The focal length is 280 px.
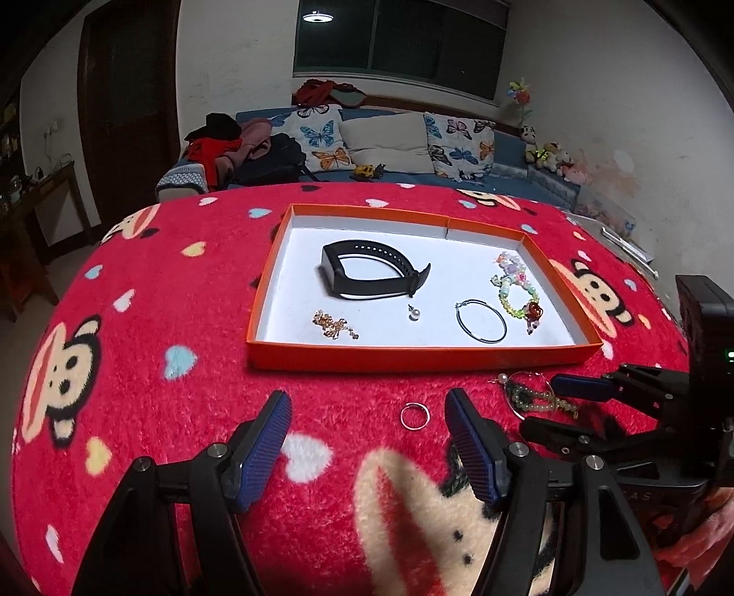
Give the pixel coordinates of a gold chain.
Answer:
[333,325]

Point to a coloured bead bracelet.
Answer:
(515, 293)

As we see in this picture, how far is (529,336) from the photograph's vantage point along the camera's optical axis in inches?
9.17

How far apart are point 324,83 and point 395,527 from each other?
2.082m

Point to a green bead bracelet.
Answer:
(536, 398)

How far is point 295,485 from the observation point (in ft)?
0.438

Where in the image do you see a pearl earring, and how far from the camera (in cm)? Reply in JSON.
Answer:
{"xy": [415, 314], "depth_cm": 23.1}

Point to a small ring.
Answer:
(415,416)

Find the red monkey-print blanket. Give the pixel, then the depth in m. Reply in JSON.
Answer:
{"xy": [137, 366], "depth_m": 0.166}

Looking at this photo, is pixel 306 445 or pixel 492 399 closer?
pixel 306 445

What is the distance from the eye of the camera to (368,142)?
4.873ft

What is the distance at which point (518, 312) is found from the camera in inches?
9.76

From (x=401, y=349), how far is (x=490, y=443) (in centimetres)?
9.4

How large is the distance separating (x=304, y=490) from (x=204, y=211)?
385mm

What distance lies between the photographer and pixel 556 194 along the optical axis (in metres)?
1.627

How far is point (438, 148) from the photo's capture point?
5.170 ft

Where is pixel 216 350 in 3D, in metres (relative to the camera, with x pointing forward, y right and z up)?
(0.189, -0.113, -0.023)

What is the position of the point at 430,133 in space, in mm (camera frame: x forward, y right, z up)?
(1536, 408, 1222)

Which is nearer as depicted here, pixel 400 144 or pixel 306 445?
pixel 306 445

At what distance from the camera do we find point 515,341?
0.740 feet

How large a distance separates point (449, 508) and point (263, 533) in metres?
0.105

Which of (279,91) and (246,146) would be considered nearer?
(246,146)

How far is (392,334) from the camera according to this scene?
0.707 feet
